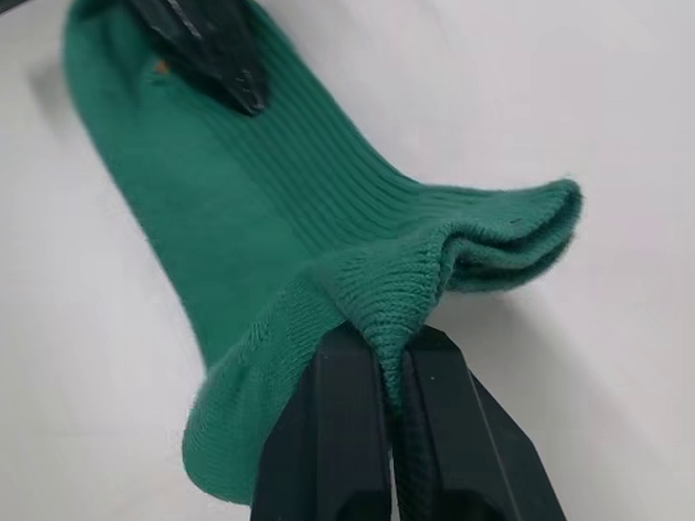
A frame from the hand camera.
(1) Please tell me whether the surface at (403, 331) or the surface at (448, 76) is farther from the camera.
Solution: surface at (448, 76)
(2) Is the surface at (632, 414) or is the surface at (90, 21) the farther one from the camera?
Solution: surface at (90, 21)
(3) Which is more close to camera, the surface at (312, 218) or the surface at (410, 470)?
Solution: surface at (410, 470)
(4) How far is it from the surface at (90, 21) over to the surface at (403, 331) (cm)? No need to be exact. Number only.
Solution: 19
(5) What depth would a depth sensor at the camera report for the surface at (239, 348) (cm)? No need to be exact. Number only.
Solution: 13
(6) From the surface at (239, 348), how far is the surface at (312, 218) (cm)? No need to be exact. Number only.
Solution: 6
